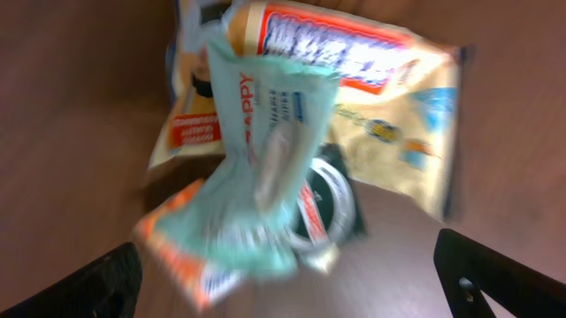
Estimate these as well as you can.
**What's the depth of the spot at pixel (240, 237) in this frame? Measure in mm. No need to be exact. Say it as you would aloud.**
One hundred fifty-three millimetres

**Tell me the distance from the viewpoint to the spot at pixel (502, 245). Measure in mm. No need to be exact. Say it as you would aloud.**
Two hundred thirty-eight millimetres

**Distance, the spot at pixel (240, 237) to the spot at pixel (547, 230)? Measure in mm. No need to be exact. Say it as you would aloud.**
Two hundred sixty-four millimetres

